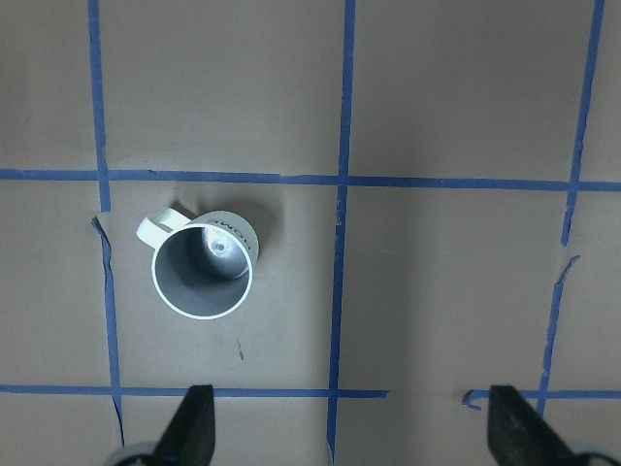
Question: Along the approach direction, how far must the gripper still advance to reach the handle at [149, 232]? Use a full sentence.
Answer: Only counting the approach direction, the handle at [149, 232] is forward of the fingertip plane by 22.3 cm.

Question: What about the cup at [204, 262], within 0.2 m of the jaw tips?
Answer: No.

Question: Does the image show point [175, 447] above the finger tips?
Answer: No.

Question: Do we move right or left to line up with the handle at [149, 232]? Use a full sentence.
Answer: To grasp the handle at [149, 232], the jaws have to slide left.

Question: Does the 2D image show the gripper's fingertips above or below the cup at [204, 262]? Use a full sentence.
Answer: In the 2D image, the gripper's fingertips are below the cup at [204, 262].

